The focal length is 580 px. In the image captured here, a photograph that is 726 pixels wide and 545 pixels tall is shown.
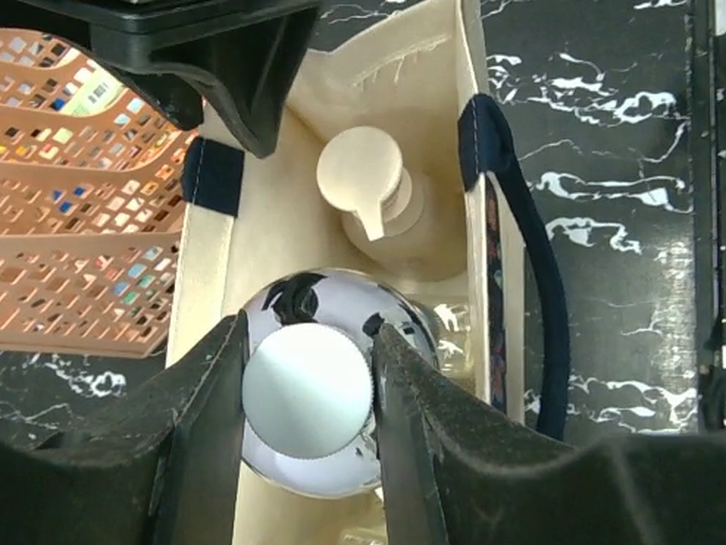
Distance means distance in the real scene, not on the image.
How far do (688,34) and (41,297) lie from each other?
543 millimetres

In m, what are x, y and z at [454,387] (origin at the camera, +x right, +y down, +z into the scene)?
(0.016, 0.020, 0.100)

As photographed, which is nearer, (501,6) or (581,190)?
(581,190)

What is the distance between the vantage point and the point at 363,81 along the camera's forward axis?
1.011ft

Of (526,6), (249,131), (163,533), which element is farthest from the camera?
(526,6)

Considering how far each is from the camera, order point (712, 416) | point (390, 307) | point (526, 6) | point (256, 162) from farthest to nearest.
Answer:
1. point (526, 6)
2. point (712, 416)
3. point (256, 162)
4. point (390, 307)

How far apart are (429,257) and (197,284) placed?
0.565 feet

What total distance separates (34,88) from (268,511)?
0.473 meters

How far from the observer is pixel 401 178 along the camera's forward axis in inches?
12.07

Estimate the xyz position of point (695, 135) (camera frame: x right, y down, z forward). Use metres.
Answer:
(0.258, -0.106, 0.464)

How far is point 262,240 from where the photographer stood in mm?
326

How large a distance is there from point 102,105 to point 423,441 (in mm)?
570

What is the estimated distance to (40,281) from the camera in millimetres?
385

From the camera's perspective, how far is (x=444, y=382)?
102mm

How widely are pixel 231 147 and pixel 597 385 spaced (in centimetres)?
32.6

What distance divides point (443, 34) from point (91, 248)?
0.280 metres

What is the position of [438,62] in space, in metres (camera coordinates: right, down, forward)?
(0.038, -0.107, 0.294)

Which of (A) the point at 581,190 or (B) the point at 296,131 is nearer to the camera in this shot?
(B) the point at 296,131

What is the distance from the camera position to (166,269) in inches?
19.07

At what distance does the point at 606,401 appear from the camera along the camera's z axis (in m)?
0.449

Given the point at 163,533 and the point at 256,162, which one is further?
the point at 256,162

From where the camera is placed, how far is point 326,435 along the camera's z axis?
122 mm

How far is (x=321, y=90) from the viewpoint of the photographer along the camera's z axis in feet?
1.038
